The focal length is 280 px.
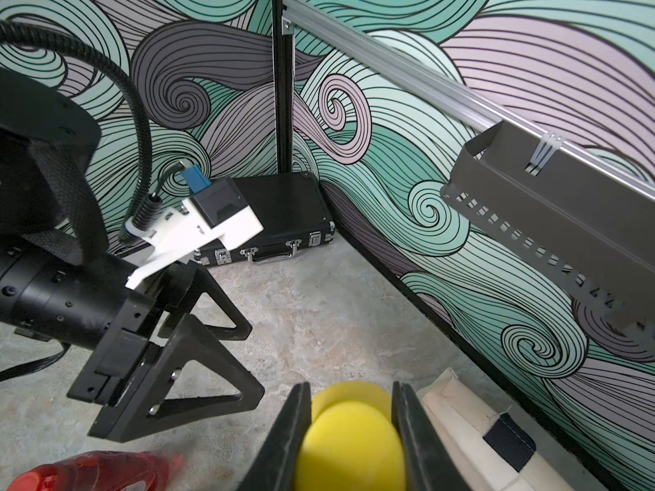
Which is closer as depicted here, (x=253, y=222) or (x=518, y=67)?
(x=253, y=222)

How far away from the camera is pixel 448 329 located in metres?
0.593

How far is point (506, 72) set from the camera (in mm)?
335

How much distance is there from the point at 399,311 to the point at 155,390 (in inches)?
19.83

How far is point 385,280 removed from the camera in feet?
2.114

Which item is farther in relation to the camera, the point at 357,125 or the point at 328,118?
the point at 328,118

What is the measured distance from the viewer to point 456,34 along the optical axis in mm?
363

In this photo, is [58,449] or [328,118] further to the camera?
[328,118]

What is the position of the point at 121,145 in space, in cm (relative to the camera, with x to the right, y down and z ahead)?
(-39.2, -18.0, 56.2)

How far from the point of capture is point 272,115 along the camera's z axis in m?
0.708

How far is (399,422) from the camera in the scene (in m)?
0.080

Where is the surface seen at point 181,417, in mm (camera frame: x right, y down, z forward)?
(-92, 102, 184)

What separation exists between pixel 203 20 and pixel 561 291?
2.438 feet

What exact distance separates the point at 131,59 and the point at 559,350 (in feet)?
2.826

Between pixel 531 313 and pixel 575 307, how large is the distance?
0.220 ft

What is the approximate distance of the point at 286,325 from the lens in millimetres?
550

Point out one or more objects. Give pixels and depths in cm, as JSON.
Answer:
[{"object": "yellow cap", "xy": [350, 446], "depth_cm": 7.2}]

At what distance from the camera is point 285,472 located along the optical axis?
0.220ft
